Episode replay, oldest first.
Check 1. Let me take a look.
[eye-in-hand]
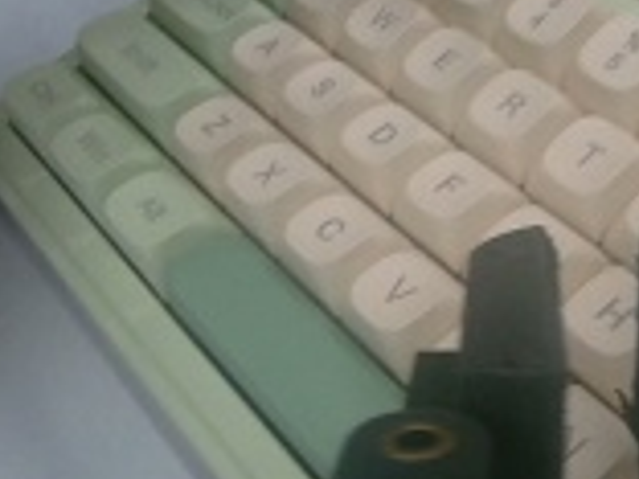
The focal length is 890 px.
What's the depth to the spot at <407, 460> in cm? 7.1 centimetres
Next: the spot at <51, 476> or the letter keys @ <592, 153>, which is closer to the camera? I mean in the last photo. the letter keys @ <592, 153>
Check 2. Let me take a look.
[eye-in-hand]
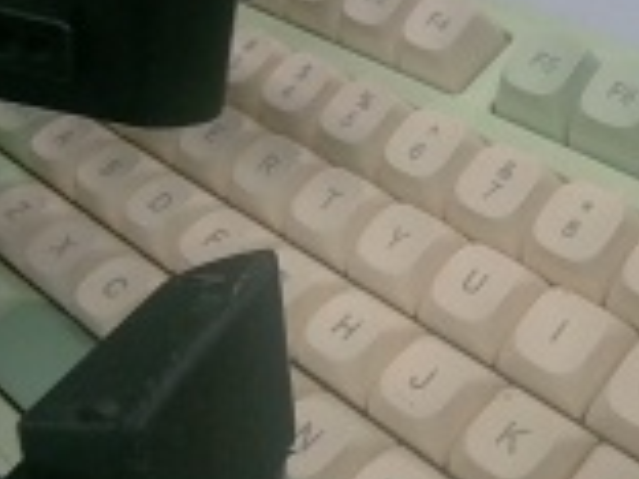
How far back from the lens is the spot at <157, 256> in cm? 19.0 centimetres
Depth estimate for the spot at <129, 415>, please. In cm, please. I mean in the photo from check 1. 17.9 centimetres
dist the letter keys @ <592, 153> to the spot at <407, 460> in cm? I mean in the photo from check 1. 8.4 centimetres
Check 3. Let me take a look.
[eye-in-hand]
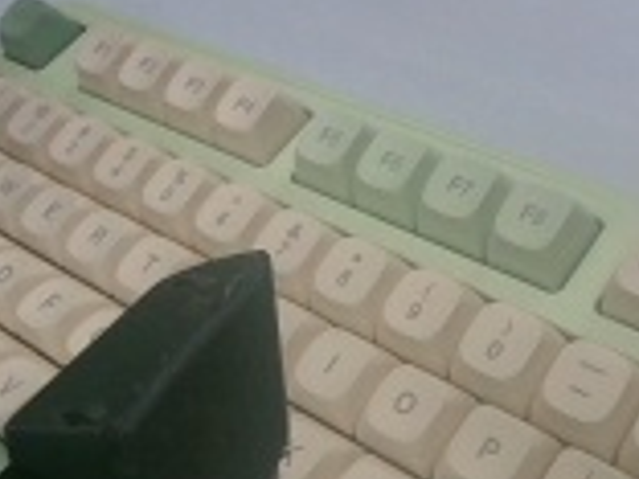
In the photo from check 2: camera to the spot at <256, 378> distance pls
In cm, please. 9.1 centimetres
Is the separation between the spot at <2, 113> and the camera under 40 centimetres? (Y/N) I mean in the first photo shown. Y
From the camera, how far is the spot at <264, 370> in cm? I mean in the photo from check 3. 9.7 centimetres
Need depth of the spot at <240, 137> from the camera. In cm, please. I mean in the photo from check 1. 17.1 centimetres
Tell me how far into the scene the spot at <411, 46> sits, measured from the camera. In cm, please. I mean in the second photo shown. 19.0 centimetres
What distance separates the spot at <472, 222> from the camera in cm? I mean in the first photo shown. 14.1 centimetres
